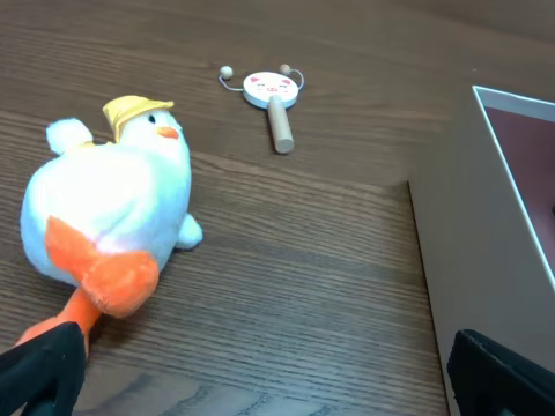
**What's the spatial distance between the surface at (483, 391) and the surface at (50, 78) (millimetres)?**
About 361 millimetres apart.

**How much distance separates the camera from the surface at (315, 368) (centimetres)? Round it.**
Its depth is about 21 centimetres.

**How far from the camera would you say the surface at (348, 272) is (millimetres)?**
Its depth is about 248 millimetres.

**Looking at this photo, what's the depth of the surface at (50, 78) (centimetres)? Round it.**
Roughly 31 centimetres from the viewpoint.

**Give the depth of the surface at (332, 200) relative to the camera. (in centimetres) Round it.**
28 centimetres, roughly.

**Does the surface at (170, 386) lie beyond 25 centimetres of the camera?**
No

